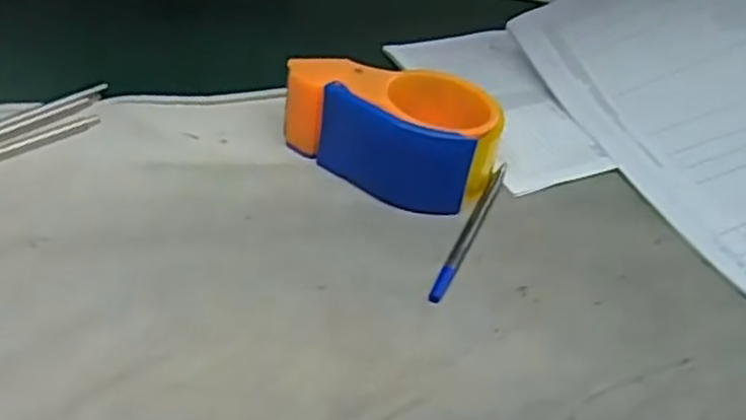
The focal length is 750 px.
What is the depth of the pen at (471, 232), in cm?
45.9
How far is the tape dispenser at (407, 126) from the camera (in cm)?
48.8
